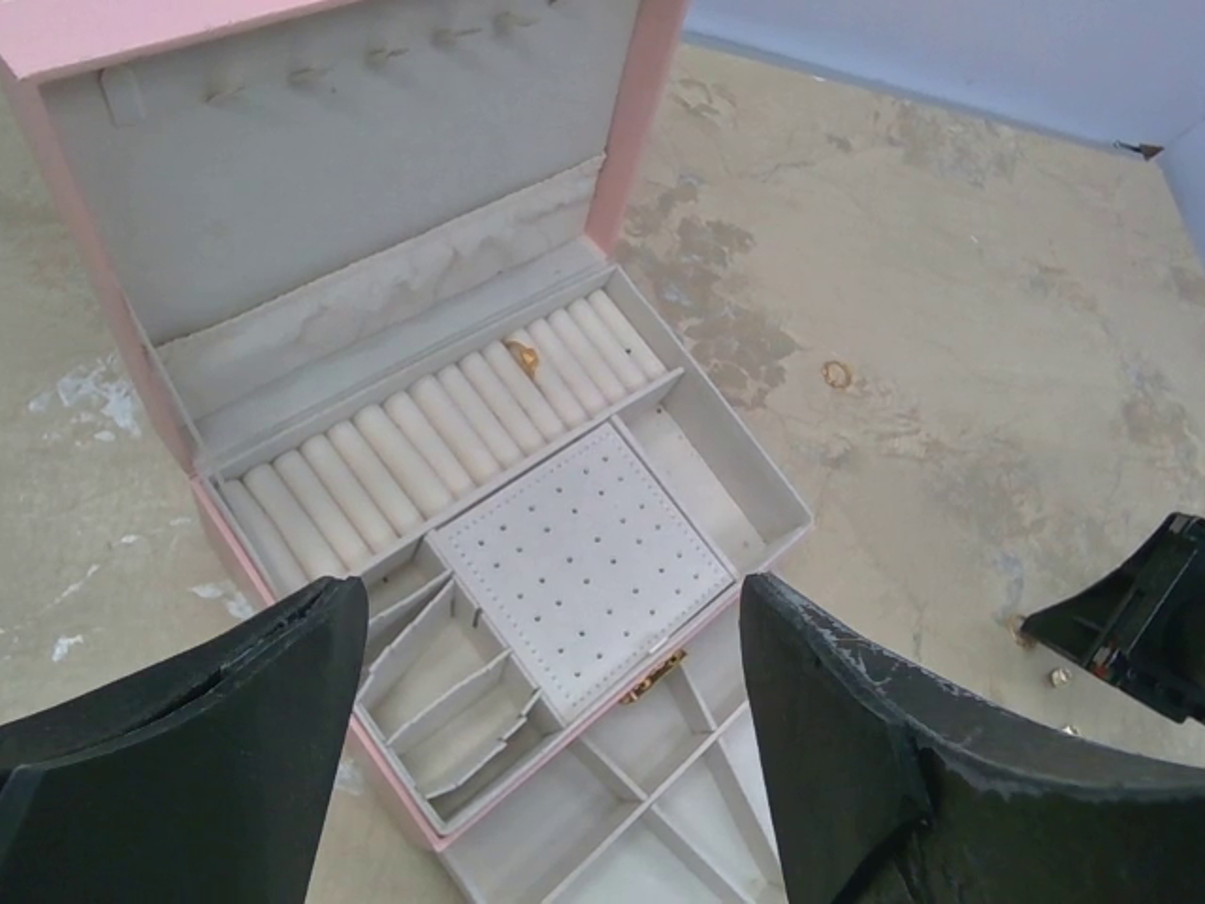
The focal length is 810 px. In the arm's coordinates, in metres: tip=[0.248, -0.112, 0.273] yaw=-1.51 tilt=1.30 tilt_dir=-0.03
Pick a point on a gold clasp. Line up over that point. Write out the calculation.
Gold clasp: pixel (676, 658)
Spot straight below the gripper: (412, 726)
Error right in the picture ~ 0.111 m
Error up in the picture ~ 0.034 m
Picture right, in the arm's axes = (cos(yaw), sin(yaw)) = (cos(-1.51), sin(-1.51)) = (0.061, -0.998)
Picture up, in the arm's axes = (-sin(yaw), cos(yaw)) = (0.998, 0.061)
Move = error right * picture right + error up * picture up = 0.111 * (0.061, -0.998) + 0.034 * (0.998, 0.061) = (0.041, -0.109) m
Target = tip + move = (0.248, -0.112) + (0.041, -0.109) = (0.289, -0.221) m
Length of the move = sqrt(0.041**2 + (-0.109)**2) = 0.116 m
Lined up to begin with (within 0.02 m)? 0.116 >= 0.02, so no
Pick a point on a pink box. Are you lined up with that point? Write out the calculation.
Pink box: pixel (337, 168)
Spot straight below the gripper: (412, 726)
Error right in the picture ~ -0.055 m
Error up in the picture ~ 0.165 m
Picture right, in the arm's axes = (cos(yaw), sin(yaw)) = (cos(-1.51), sin(-1.51)) = (0.061, -0.998)
Picture up, in the arm's axes = (-sin(yaw), cos(yaw)) = (0.998, 0.061)
Move = error right * picture right + error up * picture up = -0.055 * (0.061, -0.998) + 0.165 * (0.998, 0.061) = (0.161, 0.065) m
Target = tip + move = (0.248, -0.112) + (0.161, 0.065) = (0.409, -0.047) m
Length of the move = sqrt(0.161**2 + 0.065**2) = 0.174 m
Lined up (within 0.02 m)? 0.174 >= 0.02, so no
